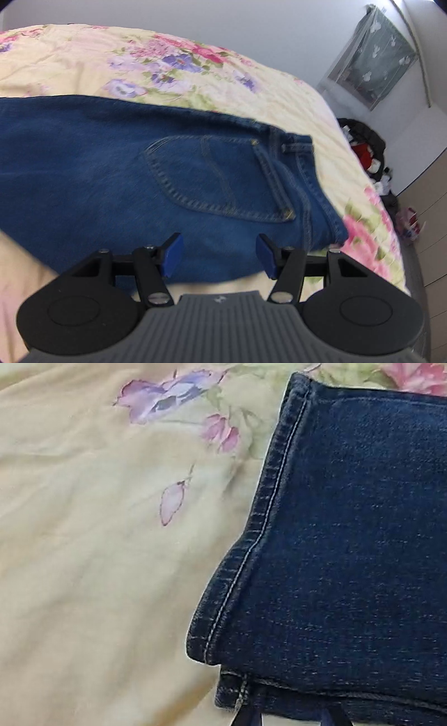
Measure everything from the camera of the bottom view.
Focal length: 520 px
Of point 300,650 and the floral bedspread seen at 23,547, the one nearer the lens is point 300,650.
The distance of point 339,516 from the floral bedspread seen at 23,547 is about 0.162 m.
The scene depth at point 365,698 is 0.173 m.
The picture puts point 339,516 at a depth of 0.229 m.
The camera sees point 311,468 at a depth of 0.253 m.
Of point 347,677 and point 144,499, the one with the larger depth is point 144,499.
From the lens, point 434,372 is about 0.302 m away.
